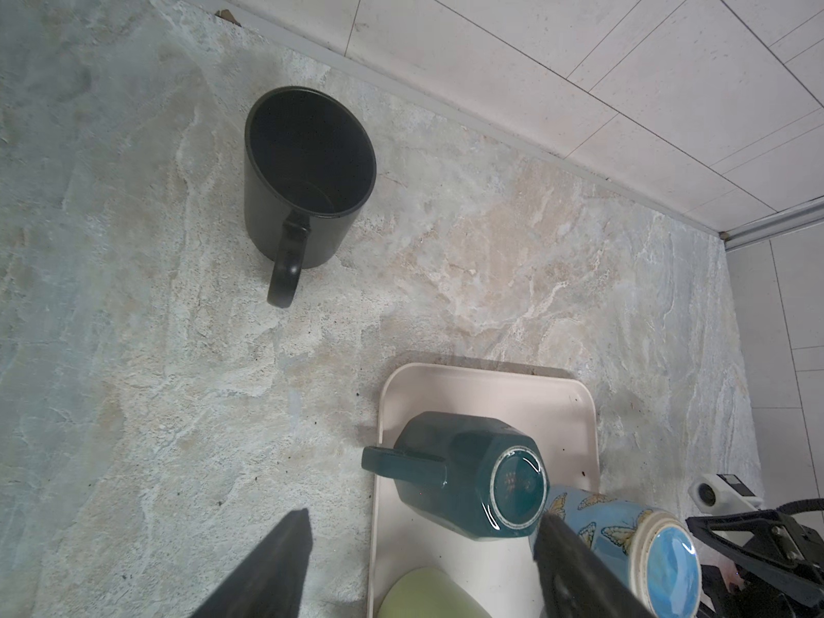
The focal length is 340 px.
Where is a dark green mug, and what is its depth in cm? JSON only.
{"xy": [465, 468], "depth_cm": 22.0}
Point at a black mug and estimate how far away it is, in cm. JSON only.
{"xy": [308, 144], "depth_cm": 25.7}
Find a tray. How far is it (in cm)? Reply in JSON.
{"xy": [548, 406], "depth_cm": 39.3}
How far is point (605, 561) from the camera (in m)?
0.28
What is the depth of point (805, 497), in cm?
59.0
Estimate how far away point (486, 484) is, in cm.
21.1
